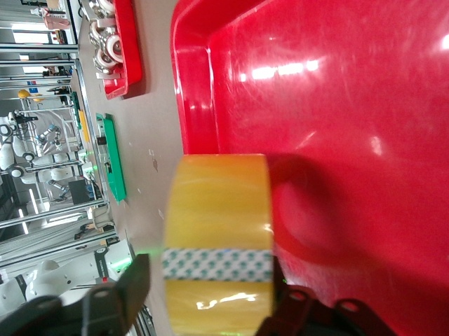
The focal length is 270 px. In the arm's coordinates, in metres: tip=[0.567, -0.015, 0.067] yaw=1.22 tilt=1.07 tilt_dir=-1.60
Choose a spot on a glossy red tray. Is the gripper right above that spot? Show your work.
Glossy red tray: at (337, 104)
Going straight down, the gripper lands at: (293, 231)
Error right in the picture ≈ 0.022 m
Error up in the picture ≈ 0.094 m
Picture right, in the arm's axes = (cos(yaw), sin(yaw)) = (cos(1.22), sin(1.22)) = (0.344, 0.939)
Picture up, in the arm's axes = (-sin(yaw), cos(yaw)) = (-0.939, 0.344)
Move = error right · picture right + error up · picture up = 0.022 · (0.344, 0.939) + 0.094 · (-0.939, 0.344) = (-0.081, 0.053) m
New position = tip + move = (0.567, -0.015) + (-0.081, 0.053) = (0.486, 0.038) m
Length of the move = √((-0.081)² + 0.053²) = 0.097 m
Lined up (within 0.02 m)? 0.097 ≥ 0.02, so no
